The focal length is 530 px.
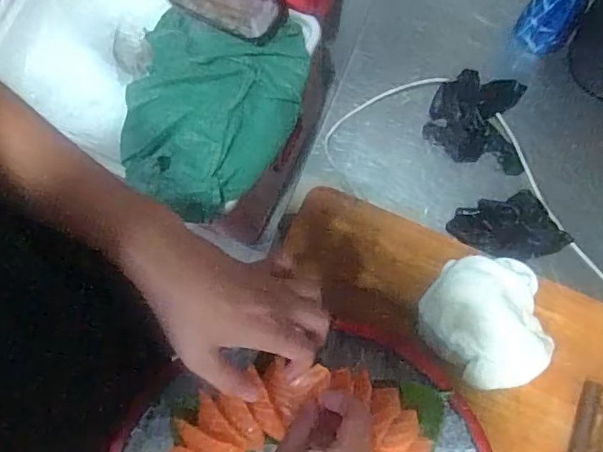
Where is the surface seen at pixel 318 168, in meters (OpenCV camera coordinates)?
(0.019, -0.063, 0.592)

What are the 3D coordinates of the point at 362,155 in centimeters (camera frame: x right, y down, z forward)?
(6.7, -7.7, 58.9)

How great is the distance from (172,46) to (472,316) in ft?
2.594

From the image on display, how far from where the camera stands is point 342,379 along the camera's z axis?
1.349 feet

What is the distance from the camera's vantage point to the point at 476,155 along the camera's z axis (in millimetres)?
580

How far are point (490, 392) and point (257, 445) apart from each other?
22.1 cm

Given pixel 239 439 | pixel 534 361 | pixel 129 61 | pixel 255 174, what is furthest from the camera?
pixel 129 61

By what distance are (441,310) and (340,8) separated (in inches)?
31.46

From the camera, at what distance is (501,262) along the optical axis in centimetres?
49.3

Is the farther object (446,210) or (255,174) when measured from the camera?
(255,174)

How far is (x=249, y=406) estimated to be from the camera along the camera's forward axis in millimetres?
413

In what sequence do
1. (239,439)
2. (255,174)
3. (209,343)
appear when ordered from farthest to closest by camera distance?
(255,174)
(239,439)
(209,343)

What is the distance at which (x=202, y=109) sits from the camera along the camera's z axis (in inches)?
38.67

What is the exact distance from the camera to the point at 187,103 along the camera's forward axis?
0.985m

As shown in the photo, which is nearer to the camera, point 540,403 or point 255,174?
point 540,403

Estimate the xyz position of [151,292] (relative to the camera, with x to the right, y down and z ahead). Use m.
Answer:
(-0.101, 0.045, 0.362)

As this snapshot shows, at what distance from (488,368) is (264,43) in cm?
77.6

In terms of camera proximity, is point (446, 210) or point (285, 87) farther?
point (285, 87)

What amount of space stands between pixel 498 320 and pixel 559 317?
0.080m

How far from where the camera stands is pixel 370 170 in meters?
0.584

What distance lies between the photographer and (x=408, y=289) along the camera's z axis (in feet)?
1.677

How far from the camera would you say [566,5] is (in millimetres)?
548

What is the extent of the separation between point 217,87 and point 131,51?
0.371m
